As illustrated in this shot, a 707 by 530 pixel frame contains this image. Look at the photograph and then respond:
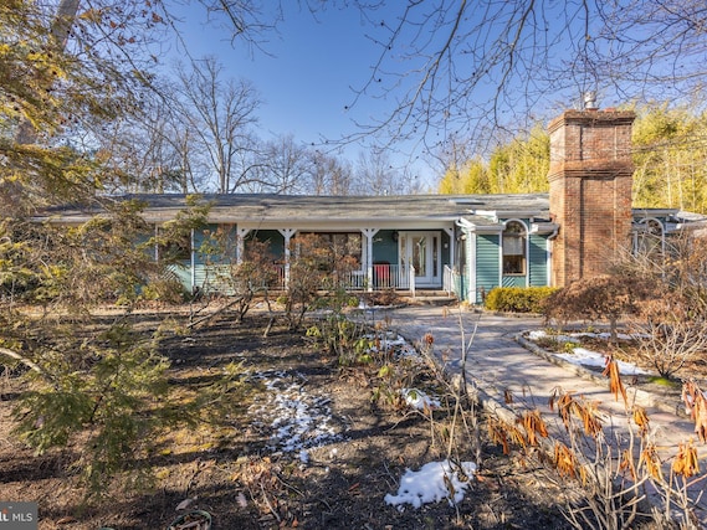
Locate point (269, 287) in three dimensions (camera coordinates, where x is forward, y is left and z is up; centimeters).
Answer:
(762, 185, -48)

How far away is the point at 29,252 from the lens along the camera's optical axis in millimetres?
3071

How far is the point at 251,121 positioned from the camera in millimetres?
27019

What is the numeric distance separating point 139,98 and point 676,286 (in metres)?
8.21

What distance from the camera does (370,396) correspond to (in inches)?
169

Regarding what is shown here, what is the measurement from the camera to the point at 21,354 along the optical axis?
2.56m

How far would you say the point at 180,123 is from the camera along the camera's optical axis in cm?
386

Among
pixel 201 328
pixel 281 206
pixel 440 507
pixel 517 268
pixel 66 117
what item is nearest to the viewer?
pixel 440 507

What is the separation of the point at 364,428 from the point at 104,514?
2.17 m

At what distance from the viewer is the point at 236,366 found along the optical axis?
10.5ft

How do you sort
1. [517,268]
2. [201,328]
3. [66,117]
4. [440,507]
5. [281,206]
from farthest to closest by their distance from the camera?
1. [281,206]
2. [517,268]
3. [201,328]
4. [66,117]
5. [440,507]

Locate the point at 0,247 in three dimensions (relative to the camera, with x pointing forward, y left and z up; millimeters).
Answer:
(2669, 2722, 135)

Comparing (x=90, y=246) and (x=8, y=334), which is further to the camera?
(x=90, y=246)

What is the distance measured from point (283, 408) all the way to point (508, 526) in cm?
251

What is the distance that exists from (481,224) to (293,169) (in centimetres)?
2180

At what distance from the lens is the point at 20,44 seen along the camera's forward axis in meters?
2.76

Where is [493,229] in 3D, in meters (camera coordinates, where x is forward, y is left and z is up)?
(11.32, -4.49, 1.16)

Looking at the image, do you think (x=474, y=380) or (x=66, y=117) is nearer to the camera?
(x=66, y=117)

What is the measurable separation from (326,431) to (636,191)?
23029 millimetres

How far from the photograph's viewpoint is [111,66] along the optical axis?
3111 mm

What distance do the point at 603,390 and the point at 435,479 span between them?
3.27 metres

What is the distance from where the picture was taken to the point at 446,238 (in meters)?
14.0

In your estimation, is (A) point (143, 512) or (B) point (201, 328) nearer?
(A) point (143, 512)
